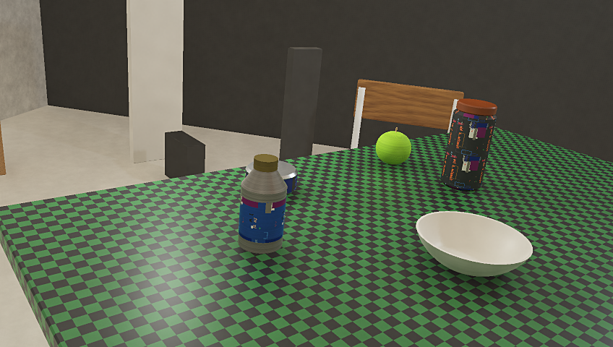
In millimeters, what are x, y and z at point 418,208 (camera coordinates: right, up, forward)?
(180, -56, 840)

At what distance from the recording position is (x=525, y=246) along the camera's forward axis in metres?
0.669

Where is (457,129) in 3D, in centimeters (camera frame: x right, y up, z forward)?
(26.0, 7.5, 90.5)

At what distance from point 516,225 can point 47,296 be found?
655 millimetres

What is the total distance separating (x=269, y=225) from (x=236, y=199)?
174 mm

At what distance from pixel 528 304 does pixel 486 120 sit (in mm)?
370

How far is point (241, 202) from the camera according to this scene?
649 mm

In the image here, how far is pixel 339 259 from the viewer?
66.3 cm

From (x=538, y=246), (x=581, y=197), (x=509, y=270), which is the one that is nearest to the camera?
(x=509, y=270)

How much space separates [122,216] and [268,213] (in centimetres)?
21.9

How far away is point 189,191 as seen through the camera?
2.677 feet

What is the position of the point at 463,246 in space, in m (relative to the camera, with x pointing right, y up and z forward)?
(0.214, -0.100, 0.718)

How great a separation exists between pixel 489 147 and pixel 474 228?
0.763 ft

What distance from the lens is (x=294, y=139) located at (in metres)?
2.178

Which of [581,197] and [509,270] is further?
[581,197]

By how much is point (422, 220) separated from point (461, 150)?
25.1cm

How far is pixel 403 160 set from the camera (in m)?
1.015

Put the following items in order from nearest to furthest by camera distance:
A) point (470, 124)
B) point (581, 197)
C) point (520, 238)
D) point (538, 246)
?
1. point (520, 238)
2. point (538, 246)
3. point (470, 124)
4. point (581, 197)

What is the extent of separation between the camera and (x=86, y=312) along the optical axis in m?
0.516

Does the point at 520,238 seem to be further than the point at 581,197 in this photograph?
No

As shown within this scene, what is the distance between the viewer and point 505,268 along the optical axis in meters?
0.615

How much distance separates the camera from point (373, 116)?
7.059ft
